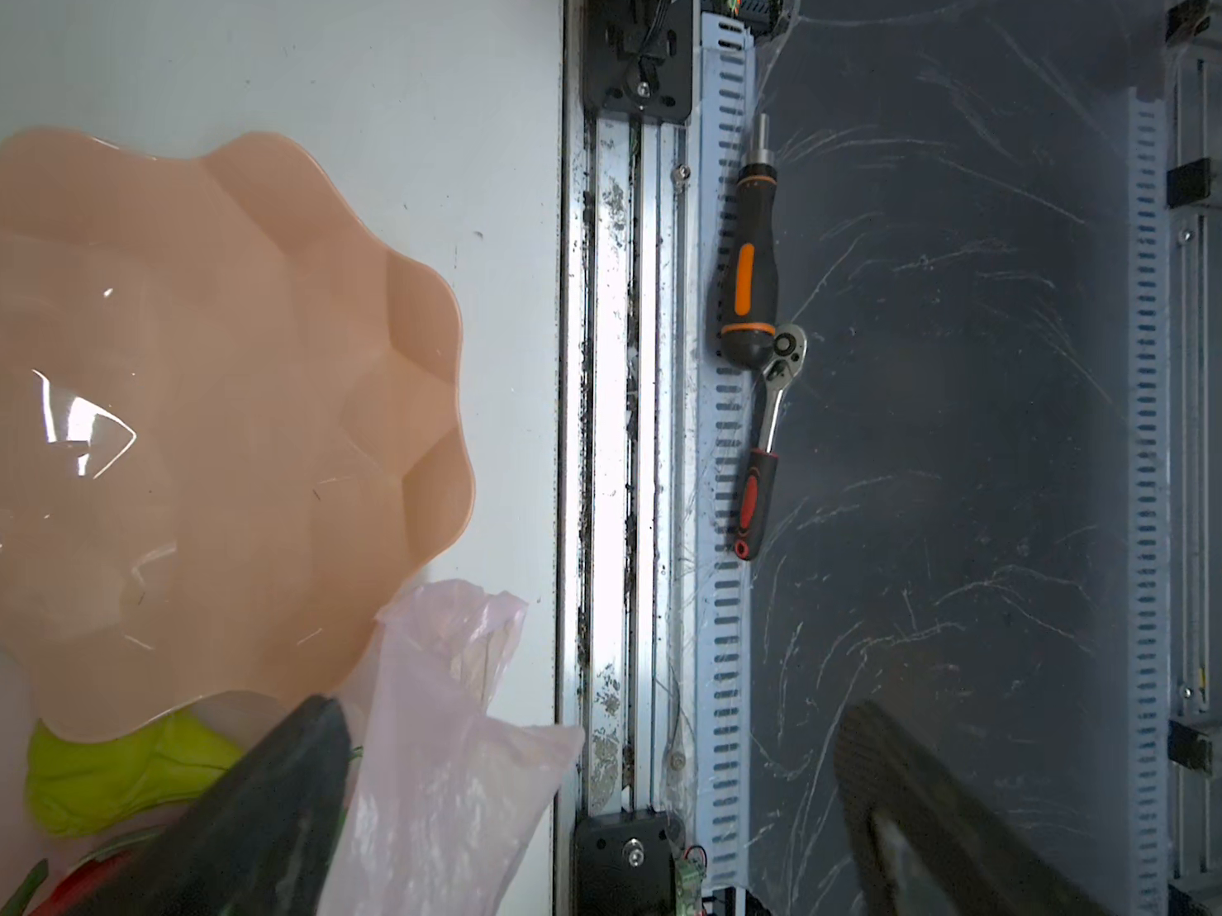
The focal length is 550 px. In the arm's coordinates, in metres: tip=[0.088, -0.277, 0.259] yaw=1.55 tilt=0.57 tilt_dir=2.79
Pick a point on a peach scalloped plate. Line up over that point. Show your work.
Peach scalloped plate: at (157, 391)
Where the gripper would land: (503, 540)
Error right in the image: about -0.181 m
Error up in the image: about 0.078 m
Image right, in the arm's axes = (cos(yaw), sin(yaw)) = (cos(1.55), sin(1.55)) = (0.021, 1.000)
Image up, in the arm's axes = (-sin(yaw), cos(yaw)) = (-1.000, 0.021)
Move = error right * image right + error up * image up = -0.181 * (0.021, 1.000) + 0.078 * (-1.000, 0.021) = (-0.082, -0.179) m
Target = tip + move = (0.088, -0.277) + (-0.082, -0.179) = (0.006, -0.456) m
Distance to move = sqrt((-0.082)^2 + (-0.179)^2) = 0.197 m
Lined up before the move (within 0.02 m)? 0.197 >= 0.02, so no
